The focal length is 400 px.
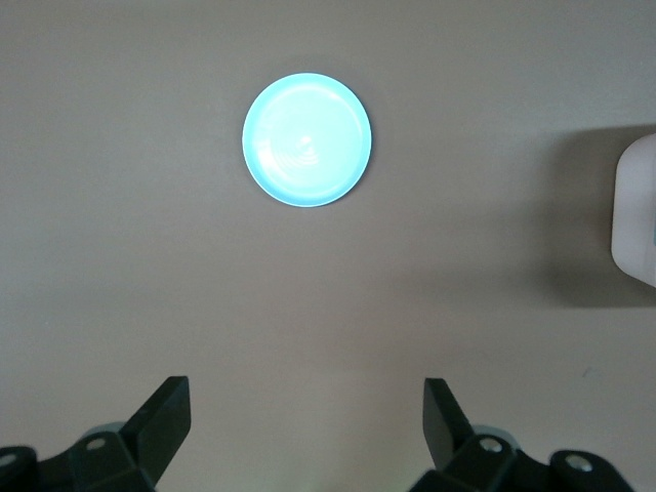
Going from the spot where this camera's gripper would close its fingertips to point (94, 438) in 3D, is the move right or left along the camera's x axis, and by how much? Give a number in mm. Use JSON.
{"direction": "left", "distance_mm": 55}

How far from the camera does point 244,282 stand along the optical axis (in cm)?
62.6

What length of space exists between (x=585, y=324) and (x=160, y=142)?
2.291 feet

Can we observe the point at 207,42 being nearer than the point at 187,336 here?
Yes

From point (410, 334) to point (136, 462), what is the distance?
1.773ft

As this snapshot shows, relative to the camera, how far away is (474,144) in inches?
22.12

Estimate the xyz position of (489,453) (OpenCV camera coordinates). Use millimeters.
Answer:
(41, 52, 101)

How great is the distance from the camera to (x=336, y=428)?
2.156ft

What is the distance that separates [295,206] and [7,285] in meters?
0.511

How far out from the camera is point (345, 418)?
25.67 inches

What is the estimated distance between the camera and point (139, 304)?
649 millimetres

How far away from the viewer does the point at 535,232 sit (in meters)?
0.575

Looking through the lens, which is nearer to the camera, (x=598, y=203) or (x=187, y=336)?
(x=598, y=203)

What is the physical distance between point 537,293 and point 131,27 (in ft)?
2.349

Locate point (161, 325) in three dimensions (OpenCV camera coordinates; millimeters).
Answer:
(-280, 124, 652)

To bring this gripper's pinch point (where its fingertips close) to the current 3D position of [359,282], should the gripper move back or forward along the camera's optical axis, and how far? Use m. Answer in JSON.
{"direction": "forward", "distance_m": 0.446}

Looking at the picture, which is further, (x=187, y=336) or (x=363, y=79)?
(x=187, y=336)

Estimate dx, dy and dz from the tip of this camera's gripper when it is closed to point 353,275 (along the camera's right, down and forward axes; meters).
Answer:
(0.044, -0.024, 0.445)

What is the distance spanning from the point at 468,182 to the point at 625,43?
10.46 inches

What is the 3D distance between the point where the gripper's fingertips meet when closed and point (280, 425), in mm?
557

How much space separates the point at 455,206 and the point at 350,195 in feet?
0.508

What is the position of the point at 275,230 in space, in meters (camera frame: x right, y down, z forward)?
(-0.085, -0.031, 0.608)

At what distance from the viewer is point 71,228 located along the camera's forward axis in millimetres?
636

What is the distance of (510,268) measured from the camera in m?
0.587

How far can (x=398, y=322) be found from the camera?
61.6 centimetres
